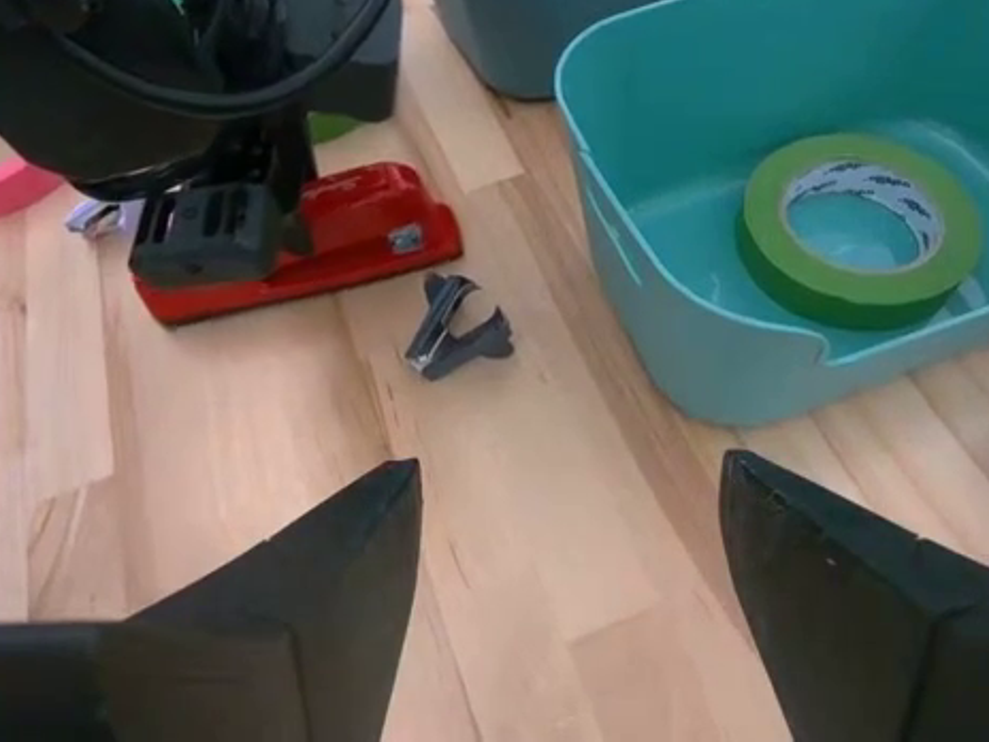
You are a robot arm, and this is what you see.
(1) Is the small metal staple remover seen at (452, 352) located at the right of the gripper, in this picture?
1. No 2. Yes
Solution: 1. No
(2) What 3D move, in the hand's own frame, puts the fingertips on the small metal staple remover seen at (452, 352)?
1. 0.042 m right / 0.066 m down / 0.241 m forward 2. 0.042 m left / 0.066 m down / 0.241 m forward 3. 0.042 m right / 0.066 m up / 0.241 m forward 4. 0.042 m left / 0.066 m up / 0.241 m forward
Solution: 2. 0.042 m left / 0.066 m down / 0.241 m forward
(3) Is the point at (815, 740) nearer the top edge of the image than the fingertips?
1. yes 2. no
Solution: 2. no
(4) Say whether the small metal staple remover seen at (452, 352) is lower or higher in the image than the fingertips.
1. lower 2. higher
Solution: 2. higher
